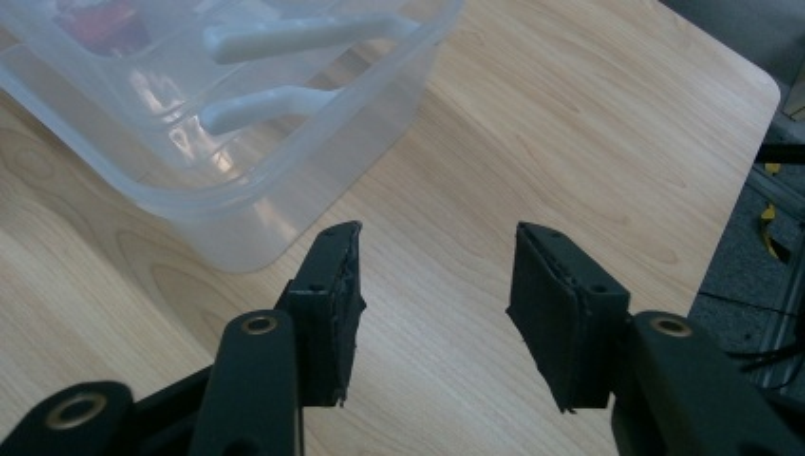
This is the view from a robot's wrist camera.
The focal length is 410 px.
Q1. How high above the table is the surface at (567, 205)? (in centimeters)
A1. ~0.0 centimetres

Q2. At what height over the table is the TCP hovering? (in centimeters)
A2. ~13.2 centimetres

